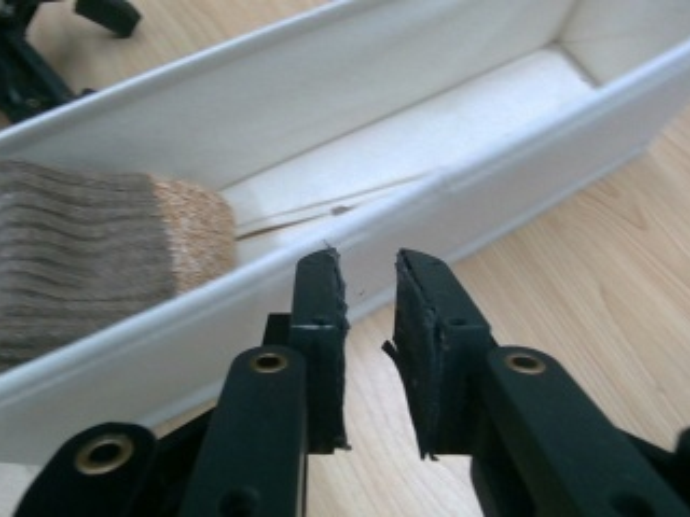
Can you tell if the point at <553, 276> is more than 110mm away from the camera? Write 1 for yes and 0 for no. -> 1
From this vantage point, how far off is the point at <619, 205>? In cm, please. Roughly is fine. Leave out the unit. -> 29
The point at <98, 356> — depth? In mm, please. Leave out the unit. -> 143
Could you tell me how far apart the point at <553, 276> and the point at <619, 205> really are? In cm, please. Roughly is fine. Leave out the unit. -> 7
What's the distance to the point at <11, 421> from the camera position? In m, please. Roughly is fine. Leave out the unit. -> 0.15
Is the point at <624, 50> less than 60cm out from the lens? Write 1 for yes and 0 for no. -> 1
